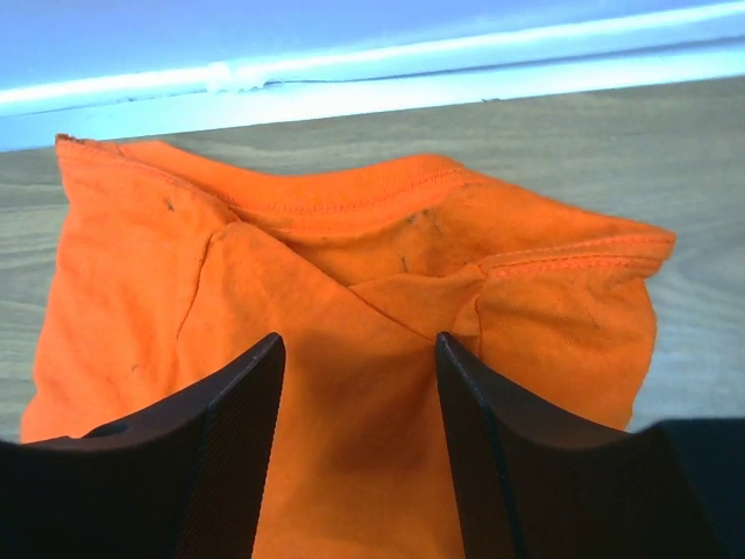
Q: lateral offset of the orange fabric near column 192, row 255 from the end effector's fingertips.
Roughly 6.6 centimeters to the left for the orange fabric near column 192, row 255.
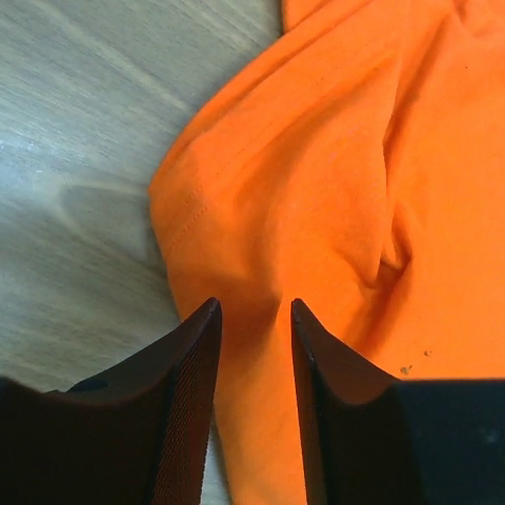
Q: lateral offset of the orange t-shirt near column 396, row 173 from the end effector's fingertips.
Roughly 6.8 centimeters to the right for the orange t-shirt near column 396, row 173.
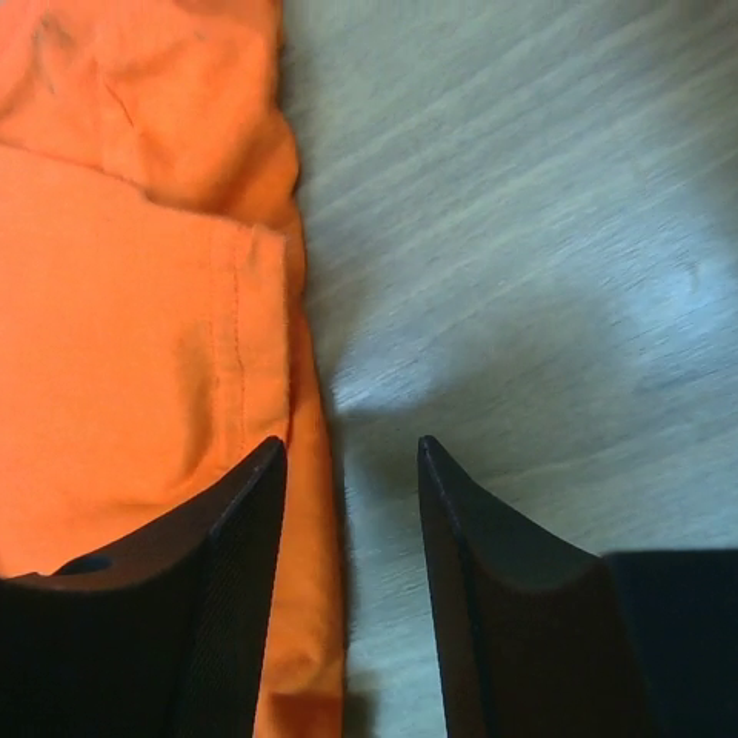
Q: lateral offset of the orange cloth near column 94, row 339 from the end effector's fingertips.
Roughly 7.9 centimeters to the left for the orange cloth near column 94, row 339.
